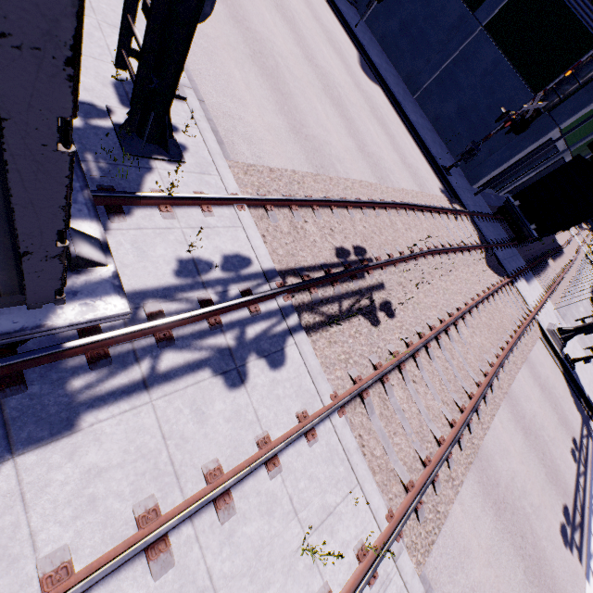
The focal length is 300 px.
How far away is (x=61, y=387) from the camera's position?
322cm

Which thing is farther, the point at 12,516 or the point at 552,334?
the point at 552,334

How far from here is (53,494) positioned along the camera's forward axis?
2.85 m

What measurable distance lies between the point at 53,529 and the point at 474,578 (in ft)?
24.0

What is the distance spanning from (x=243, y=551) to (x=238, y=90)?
33.8 ft

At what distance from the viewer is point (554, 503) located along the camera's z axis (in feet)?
29.0

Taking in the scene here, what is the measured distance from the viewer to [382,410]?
19.8 ft

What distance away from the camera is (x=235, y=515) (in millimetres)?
3656

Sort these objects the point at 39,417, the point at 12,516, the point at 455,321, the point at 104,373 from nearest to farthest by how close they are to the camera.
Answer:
1. the point at 12,516
2. the point at 39,417
3. the point at 104,373
4. the point at 455,321

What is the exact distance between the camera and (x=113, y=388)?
137 inches

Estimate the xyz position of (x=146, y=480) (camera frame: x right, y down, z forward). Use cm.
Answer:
(-167, 205, 330)

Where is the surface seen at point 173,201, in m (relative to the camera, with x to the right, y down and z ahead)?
(-2.10, -1.63, 5.07)

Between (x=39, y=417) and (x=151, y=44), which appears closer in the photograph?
(x=39, y=417)

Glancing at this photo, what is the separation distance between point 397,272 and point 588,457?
11760 millimetres

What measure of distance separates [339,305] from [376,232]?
382cm

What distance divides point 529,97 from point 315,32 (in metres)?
13.0

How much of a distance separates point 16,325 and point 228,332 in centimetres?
278

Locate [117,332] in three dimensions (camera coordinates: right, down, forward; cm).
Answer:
(-216, 43, 358)

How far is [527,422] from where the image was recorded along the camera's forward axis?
33.2ft

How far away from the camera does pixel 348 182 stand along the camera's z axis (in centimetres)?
994

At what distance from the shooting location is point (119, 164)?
485cm

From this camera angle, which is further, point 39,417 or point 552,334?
point 552,334

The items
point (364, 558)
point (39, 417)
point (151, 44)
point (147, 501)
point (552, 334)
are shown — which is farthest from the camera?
point (552, 334)
